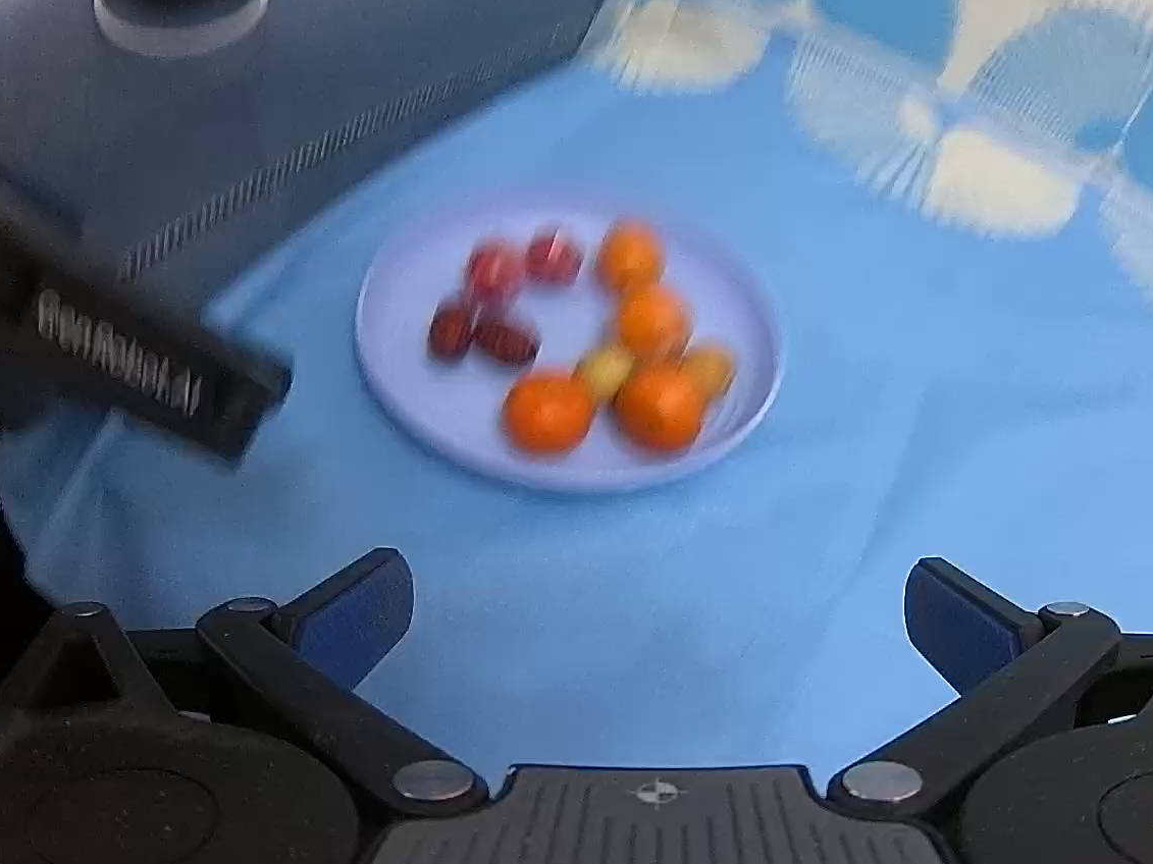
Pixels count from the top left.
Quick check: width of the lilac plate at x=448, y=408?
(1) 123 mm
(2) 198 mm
(2) 198 mm
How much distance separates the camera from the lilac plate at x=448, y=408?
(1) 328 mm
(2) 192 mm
(1) 328 mm
